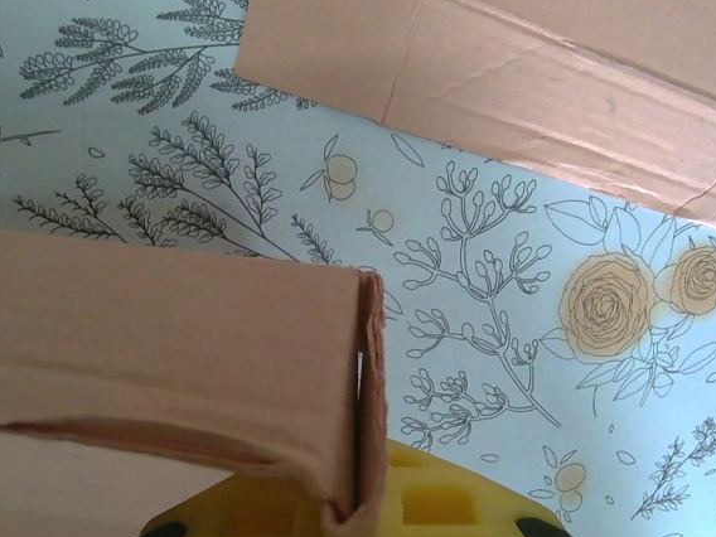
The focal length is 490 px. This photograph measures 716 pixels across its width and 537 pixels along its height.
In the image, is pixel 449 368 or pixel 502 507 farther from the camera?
pixel 449 368

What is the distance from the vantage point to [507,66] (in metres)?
0.15

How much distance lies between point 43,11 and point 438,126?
0.11 metres

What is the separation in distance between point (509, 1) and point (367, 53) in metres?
0.04

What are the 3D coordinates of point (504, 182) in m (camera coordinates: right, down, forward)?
(0.048, -0.028, 0.163)

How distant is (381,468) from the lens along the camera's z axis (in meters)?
0.07

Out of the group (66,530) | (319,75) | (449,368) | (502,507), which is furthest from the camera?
(449,368)

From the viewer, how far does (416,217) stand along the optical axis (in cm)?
15.7

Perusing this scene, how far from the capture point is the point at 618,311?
0.18 metres

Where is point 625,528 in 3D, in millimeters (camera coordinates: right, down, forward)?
(106, 103, 193)

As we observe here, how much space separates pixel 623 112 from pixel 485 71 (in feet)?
0.16

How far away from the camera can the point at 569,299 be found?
17.4 cm

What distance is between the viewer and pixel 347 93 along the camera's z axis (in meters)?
0.14

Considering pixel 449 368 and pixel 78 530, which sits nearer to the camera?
pixel 78 530

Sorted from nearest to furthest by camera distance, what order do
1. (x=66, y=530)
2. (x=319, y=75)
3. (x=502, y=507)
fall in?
(x=502, y=507) < (x=66, y=530) < (x=319, y=75)

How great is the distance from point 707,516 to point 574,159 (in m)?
0.16

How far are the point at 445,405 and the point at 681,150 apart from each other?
0.12 meters

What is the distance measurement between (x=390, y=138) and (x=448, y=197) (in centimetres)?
2.6

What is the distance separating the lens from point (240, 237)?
145mm

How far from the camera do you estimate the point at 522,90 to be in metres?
0.15

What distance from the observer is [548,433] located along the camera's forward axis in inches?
7.05

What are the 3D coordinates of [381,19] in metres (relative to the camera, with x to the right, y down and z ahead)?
(0.006, -0.069, 0.138)

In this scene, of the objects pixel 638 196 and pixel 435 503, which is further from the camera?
pixel 638 196
